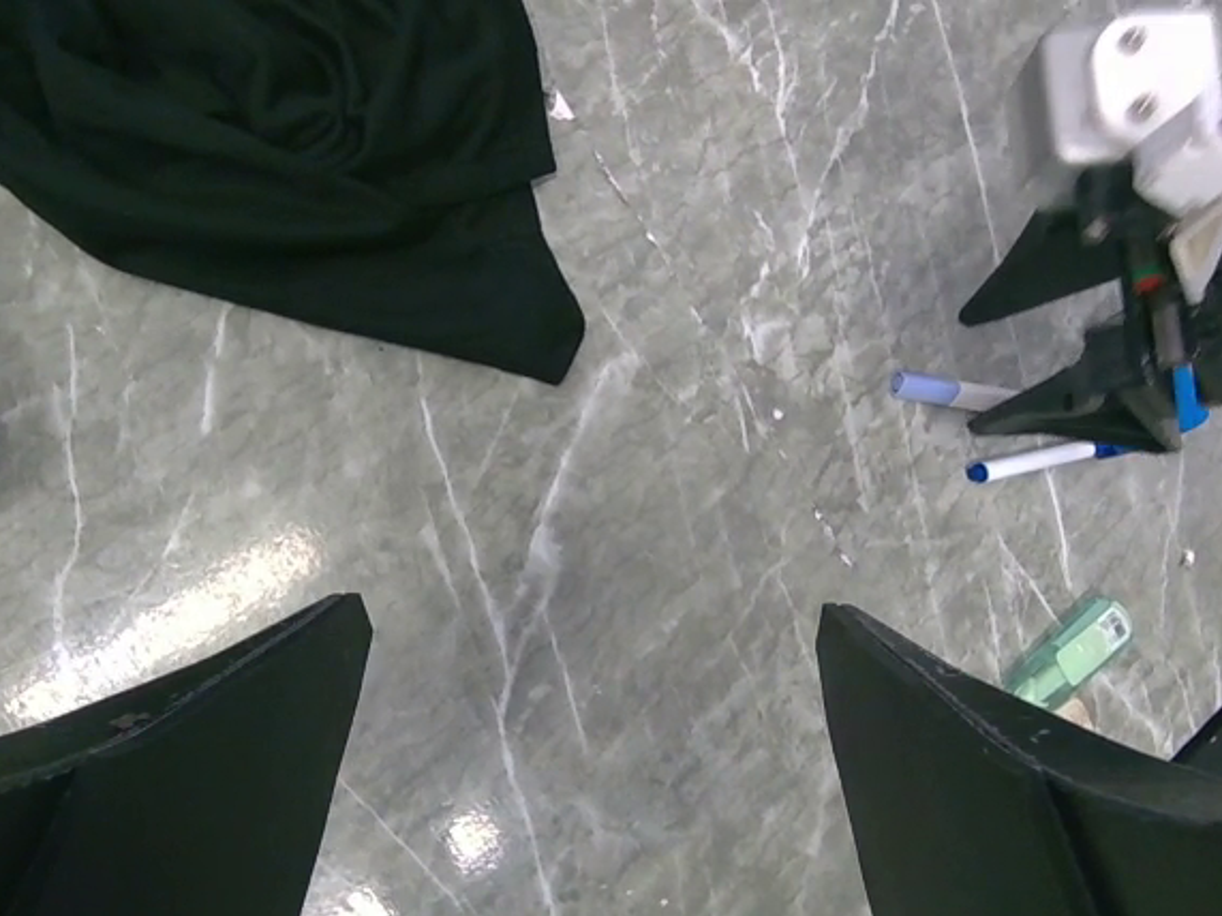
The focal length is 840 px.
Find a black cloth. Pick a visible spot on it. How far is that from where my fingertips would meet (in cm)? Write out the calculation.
Where the fingertips would meet: at (590, 618), depth: about 14.9 cm
Black cloth: at (324, 161), depth: about 28.9 cm
Ahead = object depth - fingertip depth = 28.9 - 14.9 = 14.0 cm
Right of the fingertips: about -9.8 cm
Down from the fingertips: about -14.2 cm
Total distance = sqrt(ahead^2 + right^2 + down^2) = sqrt(14.0^2 + (-9.8)^2 + (-14.2)^2) = 22.2 cm
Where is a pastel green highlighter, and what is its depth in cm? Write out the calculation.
Position in the image: (1077, 651)
Edges: (1052, 634), (1089, 675)
Size in the image = sqrt((1089 - 1052)^2 + (675 - 634)^2) = 55 px
Real size: about 2.5 cm
Distance from the camera = focal length * real size / size in the image = 840 * 2.5 / 55 = 38.2 cm
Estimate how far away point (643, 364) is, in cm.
35.4
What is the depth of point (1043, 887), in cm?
7.1
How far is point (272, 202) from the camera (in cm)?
28.5
